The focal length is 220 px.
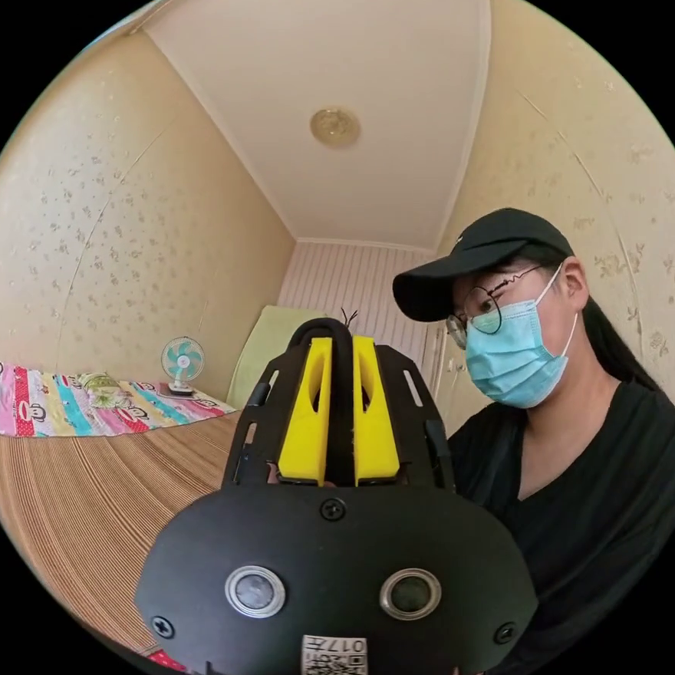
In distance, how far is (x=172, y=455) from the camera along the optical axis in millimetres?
728

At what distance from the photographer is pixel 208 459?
82.8 centimetres

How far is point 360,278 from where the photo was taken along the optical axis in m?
2.749

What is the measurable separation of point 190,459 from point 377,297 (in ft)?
8.120

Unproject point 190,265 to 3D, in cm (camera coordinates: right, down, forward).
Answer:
(-128.5, -63.6, 158.8)

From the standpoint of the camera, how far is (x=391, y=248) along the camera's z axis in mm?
2786

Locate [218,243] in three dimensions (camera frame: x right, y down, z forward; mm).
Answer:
(-1152, -906, 1804)

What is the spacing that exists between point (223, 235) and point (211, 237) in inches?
6.11

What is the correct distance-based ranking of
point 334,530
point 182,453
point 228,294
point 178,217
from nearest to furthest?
point 334,530 → point 182,453 → point 178,217 → point 228,294

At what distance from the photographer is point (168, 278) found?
1.419 meters

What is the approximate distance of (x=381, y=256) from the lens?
277.6 cm

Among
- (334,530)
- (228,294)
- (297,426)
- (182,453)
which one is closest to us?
(334,530)

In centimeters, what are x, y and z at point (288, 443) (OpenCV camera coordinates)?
(-1.7, 3.6, 6.7)

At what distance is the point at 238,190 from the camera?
1816 millimetres

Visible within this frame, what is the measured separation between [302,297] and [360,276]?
2.661 feet

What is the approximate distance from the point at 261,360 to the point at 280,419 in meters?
2.438

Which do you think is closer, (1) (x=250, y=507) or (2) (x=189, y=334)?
(1) (x=250, y=507)

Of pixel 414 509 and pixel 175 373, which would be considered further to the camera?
pixel 175 373

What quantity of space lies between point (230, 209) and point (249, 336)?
4.750 feet

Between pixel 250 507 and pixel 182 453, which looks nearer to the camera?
pixel 250 507

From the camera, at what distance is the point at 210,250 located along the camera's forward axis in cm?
174.5

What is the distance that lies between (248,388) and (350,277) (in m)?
1.849

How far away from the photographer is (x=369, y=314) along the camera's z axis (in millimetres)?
2645
